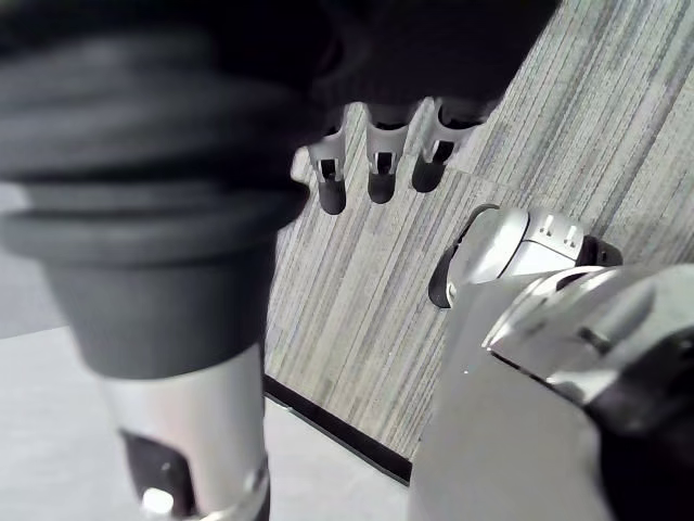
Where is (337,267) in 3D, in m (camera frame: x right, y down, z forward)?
(-0.001, -0.013, 0.677)

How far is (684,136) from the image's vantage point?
0.457 meters

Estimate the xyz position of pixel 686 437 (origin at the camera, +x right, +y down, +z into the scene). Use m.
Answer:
(0.078, 0.037, 0.071)

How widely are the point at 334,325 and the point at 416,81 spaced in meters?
0.641

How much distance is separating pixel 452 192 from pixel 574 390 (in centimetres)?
53.5

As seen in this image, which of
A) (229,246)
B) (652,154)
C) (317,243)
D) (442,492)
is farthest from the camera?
(317,243)

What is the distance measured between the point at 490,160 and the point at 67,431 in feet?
2.614

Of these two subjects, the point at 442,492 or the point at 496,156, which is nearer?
the point at 442,492

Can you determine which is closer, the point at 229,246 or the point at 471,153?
the point at 229,246

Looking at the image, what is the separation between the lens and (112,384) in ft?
0.206

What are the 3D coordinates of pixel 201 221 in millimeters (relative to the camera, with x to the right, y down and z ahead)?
(-22, -8, 52)

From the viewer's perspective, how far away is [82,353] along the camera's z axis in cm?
6.2

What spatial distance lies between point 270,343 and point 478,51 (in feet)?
2.469

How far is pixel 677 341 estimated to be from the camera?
9.0 cm

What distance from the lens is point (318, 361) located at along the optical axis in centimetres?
71.3

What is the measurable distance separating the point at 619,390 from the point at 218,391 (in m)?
0.105

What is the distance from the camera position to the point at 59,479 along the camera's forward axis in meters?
0.421

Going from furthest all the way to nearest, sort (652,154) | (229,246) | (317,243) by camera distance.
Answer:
(317,243) → (652,154) → (229,246)

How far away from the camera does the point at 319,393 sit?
0.718 m

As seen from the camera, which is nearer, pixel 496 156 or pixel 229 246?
pixel 229 246

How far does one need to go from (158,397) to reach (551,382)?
0.378ft

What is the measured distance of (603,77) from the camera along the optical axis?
1.592 feet

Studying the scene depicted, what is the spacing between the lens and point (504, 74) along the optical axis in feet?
0.235
